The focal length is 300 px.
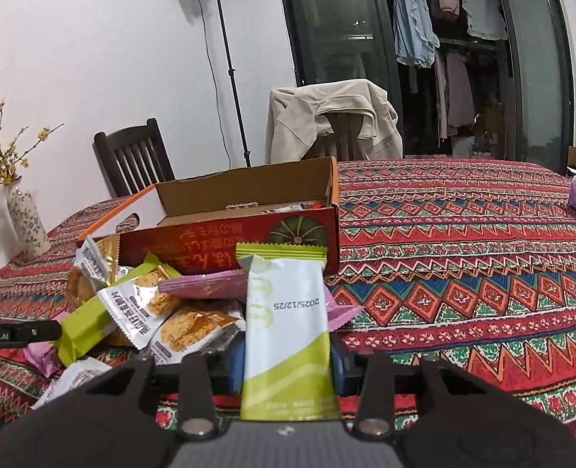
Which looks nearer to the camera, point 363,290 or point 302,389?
point 302,389

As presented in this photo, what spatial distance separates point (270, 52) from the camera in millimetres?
1722

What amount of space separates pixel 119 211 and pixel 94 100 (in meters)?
0.782

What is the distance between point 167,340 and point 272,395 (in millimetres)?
146

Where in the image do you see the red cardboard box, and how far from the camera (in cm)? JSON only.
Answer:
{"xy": [246, 218], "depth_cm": 27.6}

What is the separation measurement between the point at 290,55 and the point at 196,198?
1695mm

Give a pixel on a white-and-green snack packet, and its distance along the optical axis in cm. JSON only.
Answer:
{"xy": [286, 332], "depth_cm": 12.0}

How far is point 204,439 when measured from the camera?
48mm

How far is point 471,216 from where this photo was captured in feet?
1.210

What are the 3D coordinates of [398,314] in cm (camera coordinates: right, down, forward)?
(9.1, 6.4, 22.8)

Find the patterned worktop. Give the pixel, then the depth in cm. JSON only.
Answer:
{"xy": [468, 279], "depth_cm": 24.9}

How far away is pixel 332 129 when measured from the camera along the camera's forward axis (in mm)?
1215

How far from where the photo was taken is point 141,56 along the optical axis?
1106mm

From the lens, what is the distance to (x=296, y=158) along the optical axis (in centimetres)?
123.7

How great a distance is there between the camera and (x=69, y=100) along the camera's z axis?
737 millimetres

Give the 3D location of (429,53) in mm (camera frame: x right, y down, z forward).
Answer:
(1184, -1580, 2013)

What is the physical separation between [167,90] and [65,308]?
1345 mm

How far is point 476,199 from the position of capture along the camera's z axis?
426 millimetres

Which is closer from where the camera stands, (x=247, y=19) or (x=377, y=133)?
(x=377, y=133)

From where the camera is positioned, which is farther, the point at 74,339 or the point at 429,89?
the point at 429,89
